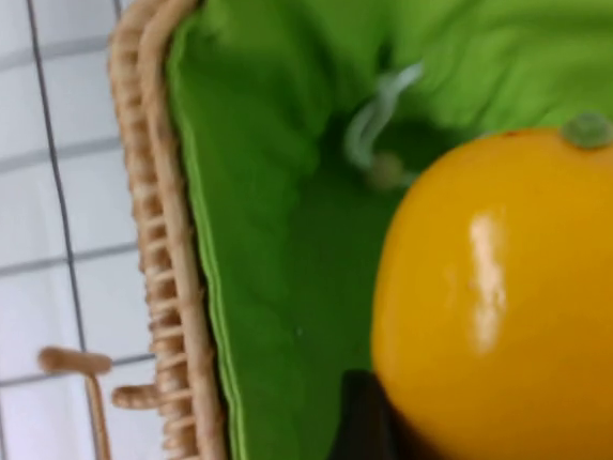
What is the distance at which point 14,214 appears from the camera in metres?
0.30

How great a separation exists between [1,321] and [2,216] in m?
0.05

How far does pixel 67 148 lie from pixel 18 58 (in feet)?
0.16

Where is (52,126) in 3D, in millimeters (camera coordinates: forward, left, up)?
(301, 117, 48)

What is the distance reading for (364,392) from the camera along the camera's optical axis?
0.347ft

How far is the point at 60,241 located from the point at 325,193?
0.411ft

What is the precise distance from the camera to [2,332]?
0.29 metres

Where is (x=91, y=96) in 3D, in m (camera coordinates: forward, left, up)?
(0.303, 0.100, 0.062)

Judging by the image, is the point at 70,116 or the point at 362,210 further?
the point at 70,116

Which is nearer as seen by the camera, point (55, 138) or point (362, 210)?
point (362, 210)

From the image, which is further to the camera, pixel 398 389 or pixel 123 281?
pixel 123 281

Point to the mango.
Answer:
(504,308)

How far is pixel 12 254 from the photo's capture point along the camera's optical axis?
11.60 inches

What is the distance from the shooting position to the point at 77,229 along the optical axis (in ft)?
0.97

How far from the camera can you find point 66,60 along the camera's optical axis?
0.30 metres

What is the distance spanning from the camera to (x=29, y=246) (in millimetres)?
295

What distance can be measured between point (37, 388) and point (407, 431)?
0.23 m

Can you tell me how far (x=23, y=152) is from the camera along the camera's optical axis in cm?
29.9
